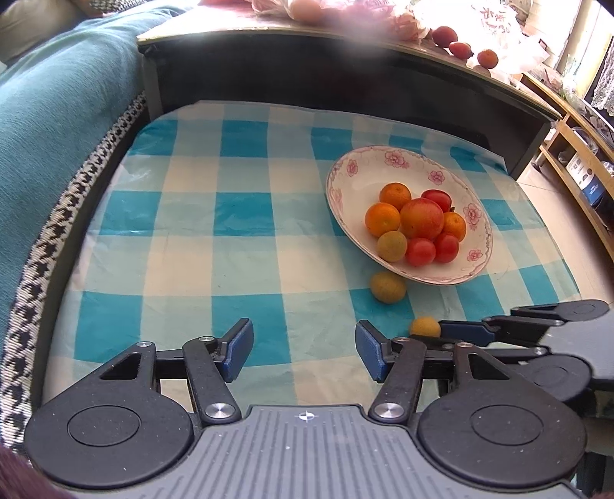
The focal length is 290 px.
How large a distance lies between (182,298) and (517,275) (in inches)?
13.96

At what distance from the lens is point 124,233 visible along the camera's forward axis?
221mm

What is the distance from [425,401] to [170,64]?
1.360ft

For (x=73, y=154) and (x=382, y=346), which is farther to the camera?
(x=73, y=154)

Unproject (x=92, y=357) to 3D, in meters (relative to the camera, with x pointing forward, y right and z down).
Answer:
(0.158, -0.158, 0.072)

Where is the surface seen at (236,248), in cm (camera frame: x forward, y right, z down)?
(24.3, -6.1, -1.0)

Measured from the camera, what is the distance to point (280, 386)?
186 millimetres

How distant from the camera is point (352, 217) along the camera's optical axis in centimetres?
26.9

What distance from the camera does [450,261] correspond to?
25.1cm

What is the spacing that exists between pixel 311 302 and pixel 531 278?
0.916ft

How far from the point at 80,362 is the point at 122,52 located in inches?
14.32

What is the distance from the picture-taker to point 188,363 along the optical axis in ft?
0.271

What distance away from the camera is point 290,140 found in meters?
0.336

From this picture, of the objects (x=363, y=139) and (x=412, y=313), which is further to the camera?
(x=363, y=139)

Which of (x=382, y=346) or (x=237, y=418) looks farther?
(x=382, y=346)

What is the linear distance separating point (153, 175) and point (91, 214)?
0.080 metres

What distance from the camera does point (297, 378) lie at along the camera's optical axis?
19.1cm

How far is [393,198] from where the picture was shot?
0.894ft

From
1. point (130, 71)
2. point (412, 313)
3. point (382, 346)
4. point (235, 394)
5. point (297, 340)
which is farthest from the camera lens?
point (130, 71)

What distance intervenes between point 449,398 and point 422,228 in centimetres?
20.9

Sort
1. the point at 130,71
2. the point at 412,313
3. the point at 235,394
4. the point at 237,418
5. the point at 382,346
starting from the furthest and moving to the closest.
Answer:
the point at 130,71
the point at 412,313
the point at 235,394
the point at 382,346
the point at 237,418

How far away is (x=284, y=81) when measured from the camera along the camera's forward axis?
0.291m

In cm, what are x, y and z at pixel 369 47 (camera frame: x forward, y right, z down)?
(24.5, 6.9, -23.3)
